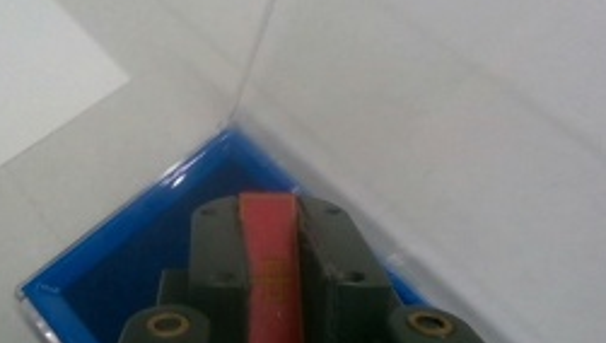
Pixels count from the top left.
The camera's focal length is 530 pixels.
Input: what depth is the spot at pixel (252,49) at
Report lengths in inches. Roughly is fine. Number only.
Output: 8
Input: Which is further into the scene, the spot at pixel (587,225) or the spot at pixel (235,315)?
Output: spot at pixel (587,225)
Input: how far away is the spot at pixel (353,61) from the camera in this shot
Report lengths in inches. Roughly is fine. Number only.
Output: 8
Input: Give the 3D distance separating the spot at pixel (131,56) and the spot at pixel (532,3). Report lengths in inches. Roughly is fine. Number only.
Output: 6
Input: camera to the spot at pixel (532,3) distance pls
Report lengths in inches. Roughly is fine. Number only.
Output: 9
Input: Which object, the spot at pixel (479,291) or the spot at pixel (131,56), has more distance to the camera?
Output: spot at pixel (131,56)
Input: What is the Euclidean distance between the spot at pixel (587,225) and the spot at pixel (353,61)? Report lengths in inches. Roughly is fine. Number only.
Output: 4
